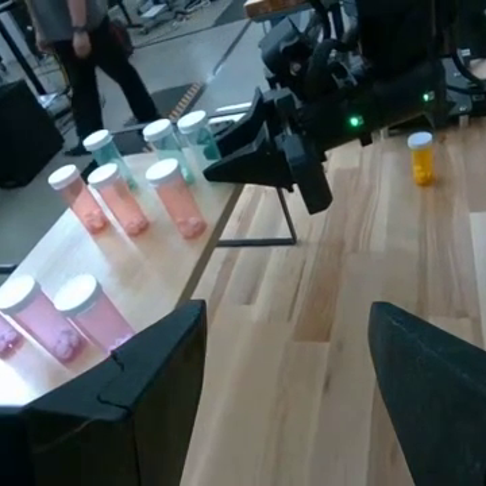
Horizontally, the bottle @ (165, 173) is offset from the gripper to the left.
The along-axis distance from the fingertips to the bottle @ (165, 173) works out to 21.7cm.
